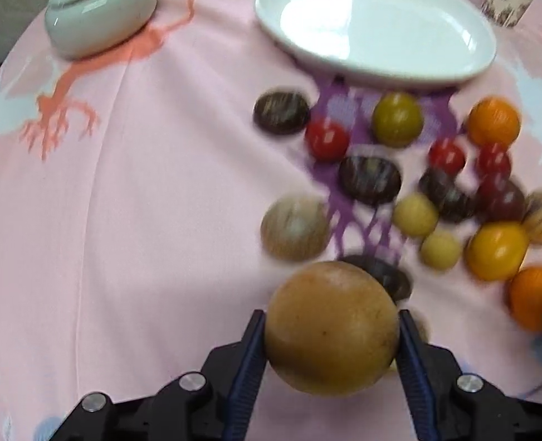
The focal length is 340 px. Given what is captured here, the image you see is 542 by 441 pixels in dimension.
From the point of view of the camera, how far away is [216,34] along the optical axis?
0.32m

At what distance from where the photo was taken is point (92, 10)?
0.27 m

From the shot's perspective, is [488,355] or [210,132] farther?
[210,132]

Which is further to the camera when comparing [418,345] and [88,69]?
[88,69]

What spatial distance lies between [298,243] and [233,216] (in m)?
0.05

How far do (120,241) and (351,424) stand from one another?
184 millimetres

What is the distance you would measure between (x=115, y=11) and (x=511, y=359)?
46.4cm

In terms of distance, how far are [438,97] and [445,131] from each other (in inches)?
1.66

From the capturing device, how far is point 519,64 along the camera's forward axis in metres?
0.29

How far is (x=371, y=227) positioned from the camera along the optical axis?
21.3cm

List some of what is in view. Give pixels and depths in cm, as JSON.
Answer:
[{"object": "brown round fruit", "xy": [331, 329], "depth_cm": 9.7}]

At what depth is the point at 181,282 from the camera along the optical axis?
0.20 metres

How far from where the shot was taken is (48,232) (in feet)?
0.72

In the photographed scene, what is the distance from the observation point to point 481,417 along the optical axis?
0.181 ft

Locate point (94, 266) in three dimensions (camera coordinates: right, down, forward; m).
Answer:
(-0.121, 0.029, 0.209)

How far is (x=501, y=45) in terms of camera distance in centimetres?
30.8

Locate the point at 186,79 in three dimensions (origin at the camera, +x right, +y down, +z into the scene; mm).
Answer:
(-78, -124, 281)

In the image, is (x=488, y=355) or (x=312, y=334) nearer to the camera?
(x=312, y=334)
